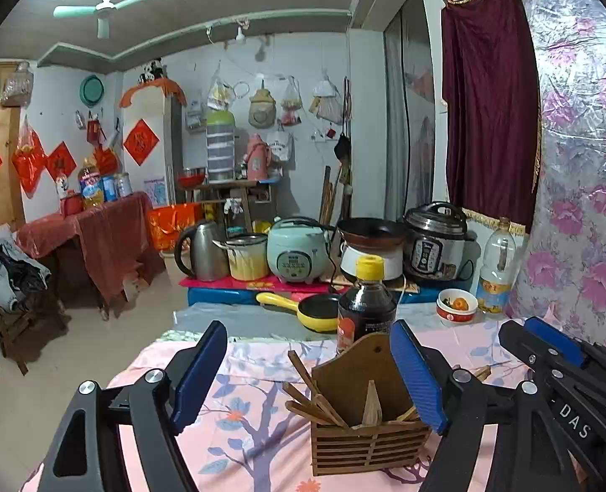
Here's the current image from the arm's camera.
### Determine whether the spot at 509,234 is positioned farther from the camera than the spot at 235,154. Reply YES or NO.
NO.

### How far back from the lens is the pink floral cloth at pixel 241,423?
Approx. 32.8 centimetres.

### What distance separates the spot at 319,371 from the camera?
Approx. 26.9 centimetres.

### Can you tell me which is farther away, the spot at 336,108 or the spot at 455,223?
The spot at 336,108.

